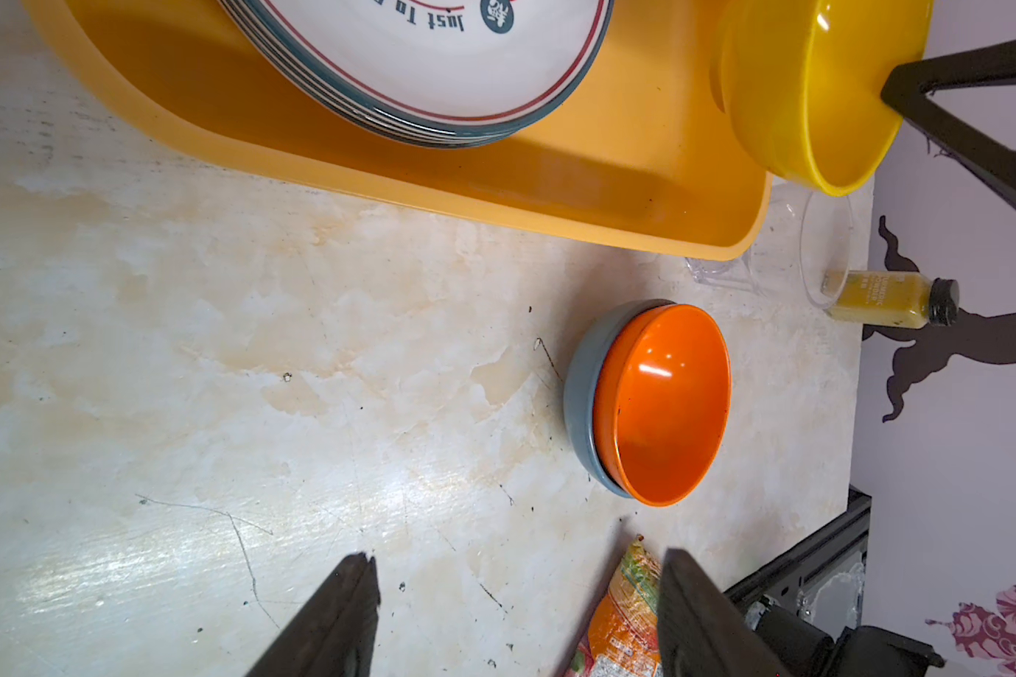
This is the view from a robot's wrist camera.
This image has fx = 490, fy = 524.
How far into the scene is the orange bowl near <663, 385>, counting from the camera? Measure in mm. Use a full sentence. In camera coordinates, the orange bowl near <663, 385> has a depth of 343 millimetres.
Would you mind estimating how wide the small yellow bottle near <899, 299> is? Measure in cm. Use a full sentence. A grasp on the small yellow bottle near <899, 299> requires a jaw opening of about 5.1 centimetres.
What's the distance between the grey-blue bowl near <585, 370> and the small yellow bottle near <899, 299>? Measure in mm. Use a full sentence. The real-world distance between the grey-blue bowl near <585, 370> and the small yellow bottle near <899, 299> is approximately 395 millimetres.
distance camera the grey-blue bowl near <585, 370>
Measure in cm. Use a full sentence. Measured from the camera, the grey-blue bowl near <585, 370> is 28.6 centimetres away.
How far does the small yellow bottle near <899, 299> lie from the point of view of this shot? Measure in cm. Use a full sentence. From where the picture was taken, the small yellow bottle near <899, 299> is about 48.5 centimetres away.
